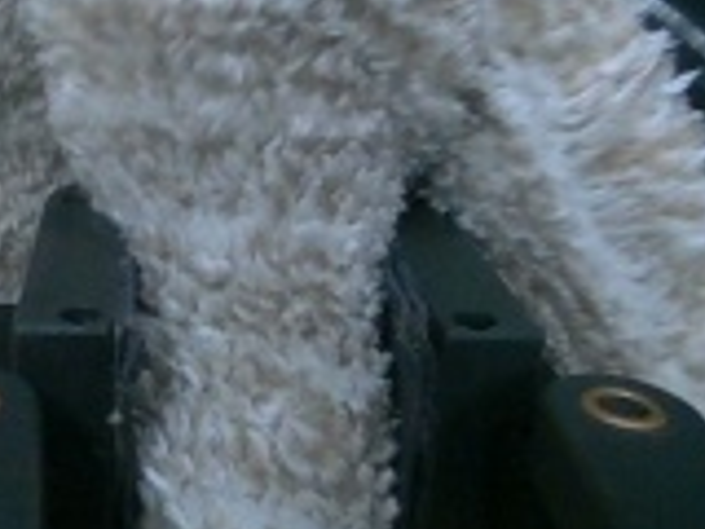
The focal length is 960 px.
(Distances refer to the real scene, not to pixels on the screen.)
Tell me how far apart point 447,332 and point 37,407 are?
33mm

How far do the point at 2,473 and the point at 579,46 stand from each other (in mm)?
66

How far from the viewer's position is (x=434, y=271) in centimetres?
9.0

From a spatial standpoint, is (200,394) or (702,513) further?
(200,394)

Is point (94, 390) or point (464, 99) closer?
point (94, 390)

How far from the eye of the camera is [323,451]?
87 millimetres

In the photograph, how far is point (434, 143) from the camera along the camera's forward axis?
9.8cm

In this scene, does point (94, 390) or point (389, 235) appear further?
point (389, 235)

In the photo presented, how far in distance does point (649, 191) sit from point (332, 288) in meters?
0.033

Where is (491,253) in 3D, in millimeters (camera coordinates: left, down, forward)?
(-14, -1, 107)

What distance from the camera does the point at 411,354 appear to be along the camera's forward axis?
86mm

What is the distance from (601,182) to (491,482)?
1.30 inches

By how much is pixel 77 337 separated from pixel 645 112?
59 millimetres

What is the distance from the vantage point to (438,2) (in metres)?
0.089

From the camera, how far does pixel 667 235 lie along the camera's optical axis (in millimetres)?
102

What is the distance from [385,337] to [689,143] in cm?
3.5

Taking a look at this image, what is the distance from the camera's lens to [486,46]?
0.094 meters

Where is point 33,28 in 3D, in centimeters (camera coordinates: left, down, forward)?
(3.0, -2.2, 8.6)

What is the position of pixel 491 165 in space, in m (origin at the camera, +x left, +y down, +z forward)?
(-0.013, -0.010, 0.099)

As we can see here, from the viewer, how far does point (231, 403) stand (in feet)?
0.285

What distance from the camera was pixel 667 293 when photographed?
0.104m
